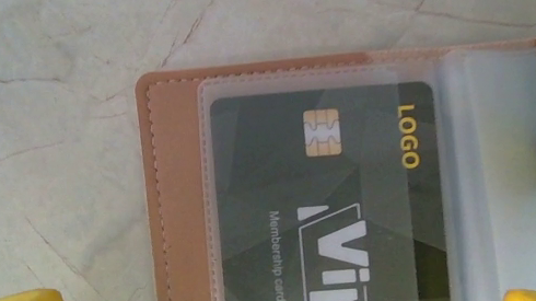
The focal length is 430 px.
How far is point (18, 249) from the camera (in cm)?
11.2
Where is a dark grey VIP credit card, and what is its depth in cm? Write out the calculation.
Location: (327, 183)
Edge pixels: (221, 265), (444, 246)
Apparent size = √((444 - 221)² + (265 - 246)²) = 224 px
Actual size ≈ 5.7 cm
Distance = focal length · actual size / apparent size = 430 · 5.7 / 224 = 10.9 cm
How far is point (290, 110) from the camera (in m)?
0.110
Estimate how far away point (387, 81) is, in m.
0.111
